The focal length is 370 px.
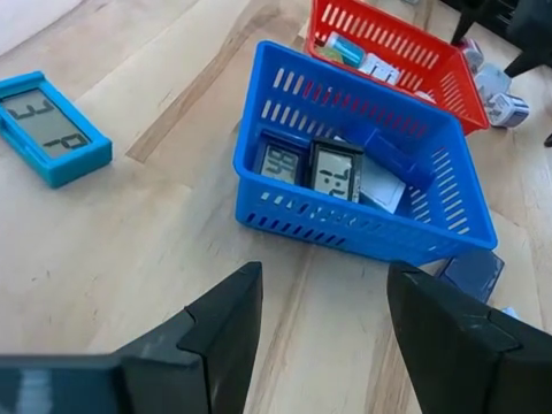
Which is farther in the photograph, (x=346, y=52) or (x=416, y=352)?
(x=346, y=52)

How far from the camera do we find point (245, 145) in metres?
0.178

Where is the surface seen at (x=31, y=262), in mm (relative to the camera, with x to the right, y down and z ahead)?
(-111, 25, 173)

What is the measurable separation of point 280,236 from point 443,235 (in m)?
0.092

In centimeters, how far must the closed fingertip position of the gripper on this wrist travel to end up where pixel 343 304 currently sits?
11.5

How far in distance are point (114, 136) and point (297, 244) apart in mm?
127

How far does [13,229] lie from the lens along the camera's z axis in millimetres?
178

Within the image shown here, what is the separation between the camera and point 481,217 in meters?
0.214

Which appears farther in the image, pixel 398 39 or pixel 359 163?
pixel 398 39

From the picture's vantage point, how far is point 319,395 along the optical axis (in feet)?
0.597

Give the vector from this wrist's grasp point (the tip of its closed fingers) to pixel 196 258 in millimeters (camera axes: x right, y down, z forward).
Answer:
(-58, 7, 92)

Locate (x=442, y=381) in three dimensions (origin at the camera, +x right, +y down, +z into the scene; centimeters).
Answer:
(3.4, 3.6, 7.4)

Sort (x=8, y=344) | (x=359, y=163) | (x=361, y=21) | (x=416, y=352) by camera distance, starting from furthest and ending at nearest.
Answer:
(x=361, y=21), (x=359, y=163), (x=8, y=344), (x=416, y=352)

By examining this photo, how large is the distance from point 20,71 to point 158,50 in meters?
0.091

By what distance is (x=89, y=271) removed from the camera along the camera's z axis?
17.9 cm

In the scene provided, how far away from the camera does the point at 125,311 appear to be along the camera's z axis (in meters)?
0.175

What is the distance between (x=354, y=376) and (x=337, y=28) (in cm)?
28.7

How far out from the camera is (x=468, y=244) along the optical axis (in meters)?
0.196

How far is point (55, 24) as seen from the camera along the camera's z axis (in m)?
0.259

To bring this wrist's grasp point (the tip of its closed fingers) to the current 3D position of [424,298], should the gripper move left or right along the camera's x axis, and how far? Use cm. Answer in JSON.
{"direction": "right", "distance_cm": 1.7}

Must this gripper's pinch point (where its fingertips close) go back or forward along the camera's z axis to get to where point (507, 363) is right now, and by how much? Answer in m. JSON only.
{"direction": "back", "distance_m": 0.054}

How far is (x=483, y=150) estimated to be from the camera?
1.212 ft

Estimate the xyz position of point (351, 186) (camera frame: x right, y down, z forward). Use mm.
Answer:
(48, -13, 234)

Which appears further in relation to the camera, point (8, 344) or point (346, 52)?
point (346, 52)

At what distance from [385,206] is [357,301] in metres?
0.068

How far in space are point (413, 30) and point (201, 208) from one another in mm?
259

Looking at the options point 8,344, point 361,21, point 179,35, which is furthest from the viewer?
point 361,21
